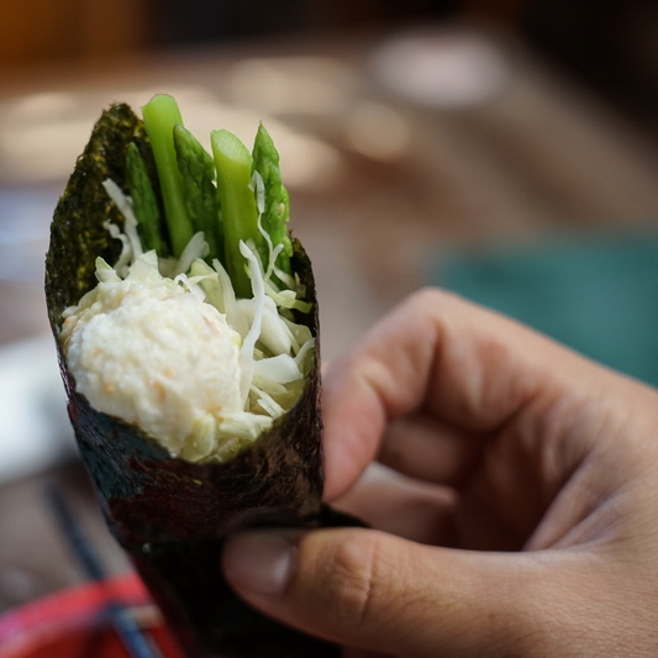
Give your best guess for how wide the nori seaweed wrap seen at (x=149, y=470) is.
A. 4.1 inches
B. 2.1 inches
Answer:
B. 2.1 inches
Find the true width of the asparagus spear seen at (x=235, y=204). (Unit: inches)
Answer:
0.3 inches.
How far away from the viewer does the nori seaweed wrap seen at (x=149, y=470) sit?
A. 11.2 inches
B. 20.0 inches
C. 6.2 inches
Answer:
A. 11.2 inches
